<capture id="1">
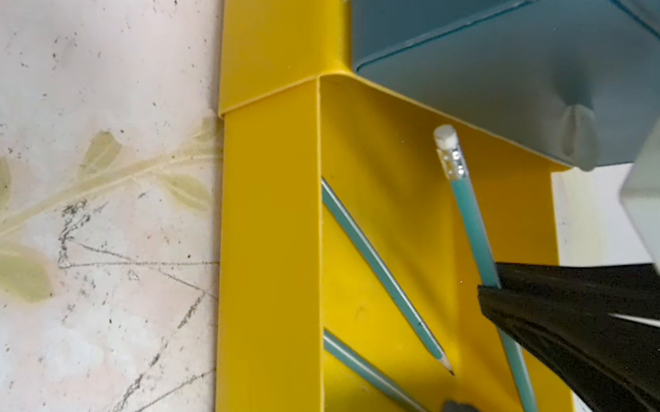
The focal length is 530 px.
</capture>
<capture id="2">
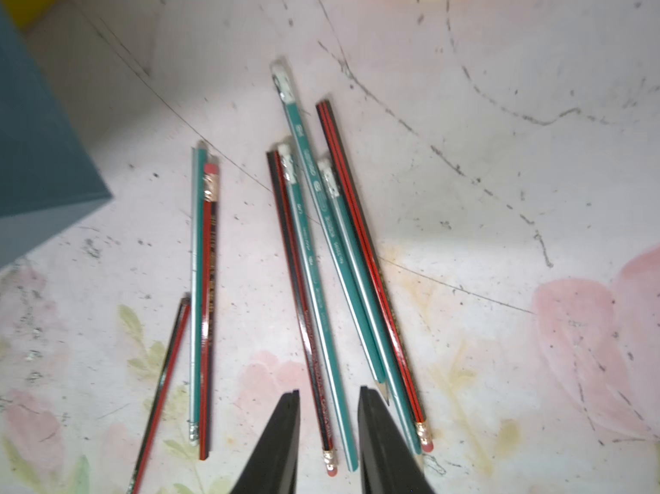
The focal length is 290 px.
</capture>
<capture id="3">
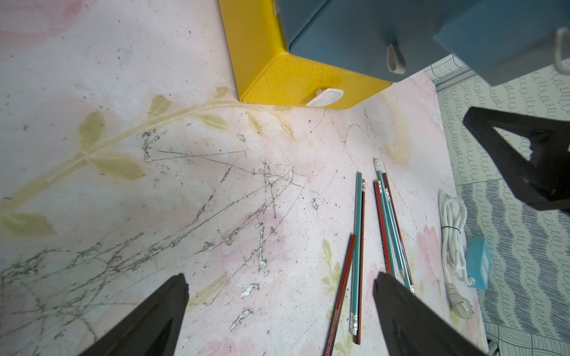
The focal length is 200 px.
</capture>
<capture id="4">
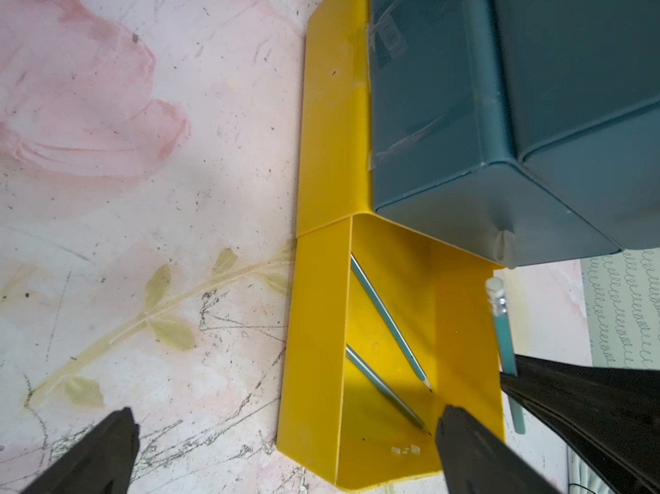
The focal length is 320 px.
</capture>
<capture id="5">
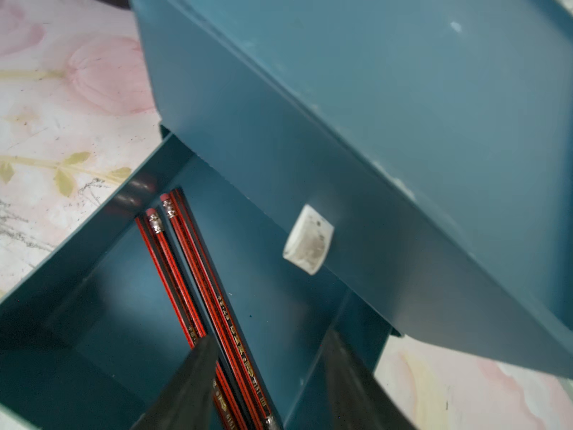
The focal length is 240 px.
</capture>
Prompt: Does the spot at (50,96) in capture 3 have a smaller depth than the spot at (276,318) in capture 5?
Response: Yes.

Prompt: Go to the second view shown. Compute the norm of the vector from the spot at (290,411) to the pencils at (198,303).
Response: 118 mm.

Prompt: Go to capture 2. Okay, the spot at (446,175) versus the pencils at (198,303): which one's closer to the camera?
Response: The spot at (446,175).

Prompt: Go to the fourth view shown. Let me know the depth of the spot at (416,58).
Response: 194 mm.

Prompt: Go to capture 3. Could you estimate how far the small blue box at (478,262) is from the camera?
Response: 481 mm.

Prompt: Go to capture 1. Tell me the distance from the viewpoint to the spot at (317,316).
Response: 192 mm.

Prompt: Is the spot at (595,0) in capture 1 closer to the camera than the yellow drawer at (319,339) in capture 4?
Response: Yes.

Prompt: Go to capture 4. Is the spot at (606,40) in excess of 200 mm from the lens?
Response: No.

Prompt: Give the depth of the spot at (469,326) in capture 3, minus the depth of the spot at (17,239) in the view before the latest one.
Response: 301 mm.

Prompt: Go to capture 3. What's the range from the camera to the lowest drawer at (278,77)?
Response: 171 mm.

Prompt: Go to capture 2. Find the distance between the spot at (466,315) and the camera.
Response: 157 mm.

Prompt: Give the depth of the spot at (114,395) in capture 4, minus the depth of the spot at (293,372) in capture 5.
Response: -40 mm.

